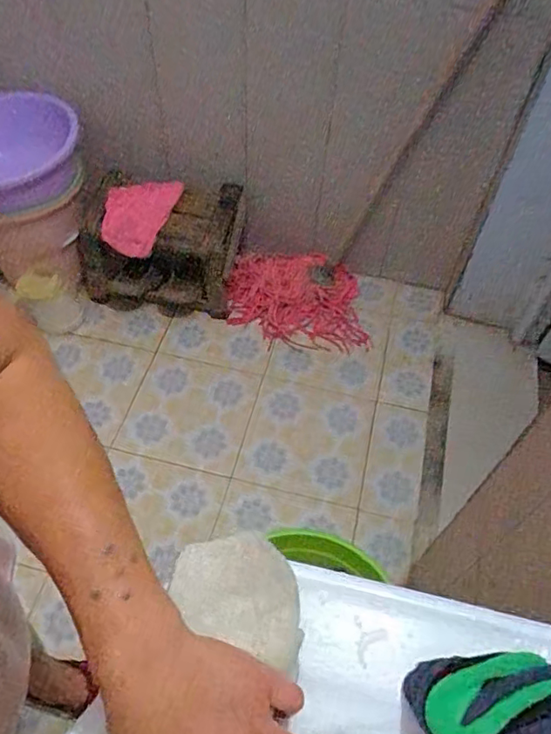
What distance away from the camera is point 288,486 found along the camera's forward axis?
127.2 centimetres

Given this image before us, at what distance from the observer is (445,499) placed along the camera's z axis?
4.092 feet

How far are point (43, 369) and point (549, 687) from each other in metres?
0.349

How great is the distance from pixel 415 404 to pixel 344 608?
41.98 inches

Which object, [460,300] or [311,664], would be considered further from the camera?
[460,300]

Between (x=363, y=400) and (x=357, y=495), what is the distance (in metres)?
0.257

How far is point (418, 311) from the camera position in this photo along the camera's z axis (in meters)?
1.503

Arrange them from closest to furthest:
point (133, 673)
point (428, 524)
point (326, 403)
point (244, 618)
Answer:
point (133, 673) < point (244, 618) < point (428, 524) < point (326, 403)

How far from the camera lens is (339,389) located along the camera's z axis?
1425 millimetres

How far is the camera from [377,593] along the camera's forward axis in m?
0.393

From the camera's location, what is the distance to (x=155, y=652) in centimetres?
29.3

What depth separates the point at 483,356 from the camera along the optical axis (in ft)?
4.669

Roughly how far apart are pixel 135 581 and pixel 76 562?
33 millimetres

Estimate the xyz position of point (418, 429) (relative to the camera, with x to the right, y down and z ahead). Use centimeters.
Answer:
(35.2, 15.4, 136.9)

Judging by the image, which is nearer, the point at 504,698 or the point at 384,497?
the point at 504,698

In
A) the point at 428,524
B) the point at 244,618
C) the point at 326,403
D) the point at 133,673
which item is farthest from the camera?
the point at 326,403

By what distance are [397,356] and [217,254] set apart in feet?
1.795

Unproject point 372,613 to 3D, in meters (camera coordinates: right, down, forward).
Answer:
(0.067, 0.170, 0.384)

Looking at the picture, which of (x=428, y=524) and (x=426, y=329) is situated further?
(x=426, y=329)

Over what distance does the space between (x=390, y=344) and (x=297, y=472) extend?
0.437 m

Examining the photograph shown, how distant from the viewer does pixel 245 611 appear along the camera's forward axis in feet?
1.170

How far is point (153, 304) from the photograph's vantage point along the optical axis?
5.027ft

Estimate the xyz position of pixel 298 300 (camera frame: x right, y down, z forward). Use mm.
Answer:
(63, -183, 1524)
